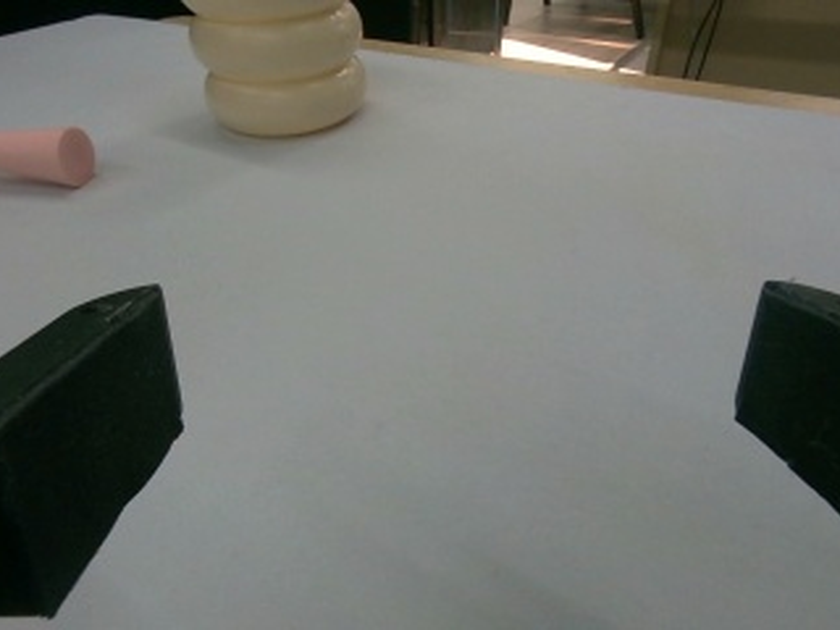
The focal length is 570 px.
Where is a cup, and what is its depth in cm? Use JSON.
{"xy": [279, 64], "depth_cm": 32.1}
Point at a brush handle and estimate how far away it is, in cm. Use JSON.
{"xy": [6, 153], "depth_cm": 29.8}
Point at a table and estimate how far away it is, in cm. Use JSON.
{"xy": [544, 263], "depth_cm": 23.4}
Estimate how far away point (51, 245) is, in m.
0.262
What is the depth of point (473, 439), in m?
0.167
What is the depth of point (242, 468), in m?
0.163
